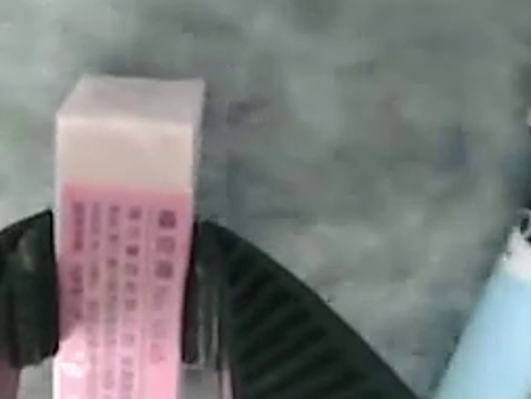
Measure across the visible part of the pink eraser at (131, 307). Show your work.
Physical span ≈ 1.5 cm
Edges: (60, 302), (181, 312)
Span in pixels = sqrt((181 - 60)^2 + (312 - 302)^2) = 121 px
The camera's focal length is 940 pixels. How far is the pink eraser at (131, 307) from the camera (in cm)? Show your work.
Distance = focal length * physical span / span in pixels = 940 * 1.5 / 121 = 11.7 cm
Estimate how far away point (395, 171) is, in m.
0.128
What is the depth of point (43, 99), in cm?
12.6
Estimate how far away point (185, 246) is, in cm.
11.2
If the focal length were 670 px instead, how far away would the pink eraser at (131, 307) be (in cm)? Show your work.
Distance = focal length * physical span / span in pixels = 670 * 1.5 / 121 = 8.3 cm
